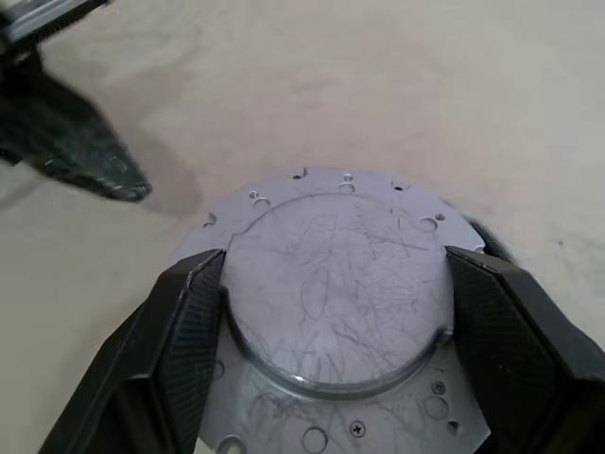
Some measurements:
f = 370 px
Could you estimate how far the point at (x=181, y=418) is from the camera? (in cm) 6.6 cm
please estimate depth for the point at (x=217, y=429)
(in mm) 79 mm
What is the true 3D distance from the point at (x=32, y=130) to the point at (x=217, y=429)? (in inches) 4.6 in
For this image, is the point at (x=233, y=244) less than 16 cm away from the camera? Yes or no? yes
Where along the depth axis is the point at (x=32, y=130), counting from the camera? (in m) 0.127 m
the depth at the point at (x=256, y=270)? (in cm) 9.8 cm
